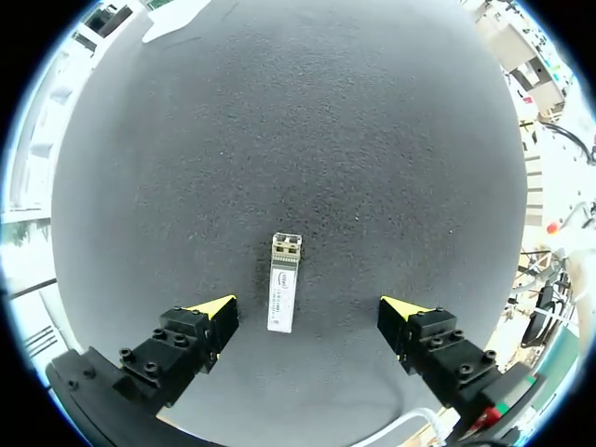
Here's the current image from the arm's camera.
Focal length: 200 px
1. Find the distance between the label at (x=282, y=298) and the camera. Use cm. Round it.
Approximately 9 centimetres.
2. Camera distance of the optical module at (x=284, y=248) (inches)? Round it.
Approximately 4 inches.
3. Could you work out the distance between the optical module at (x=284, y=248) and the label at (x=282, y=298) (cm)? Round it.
Approximately 3 centimetres.
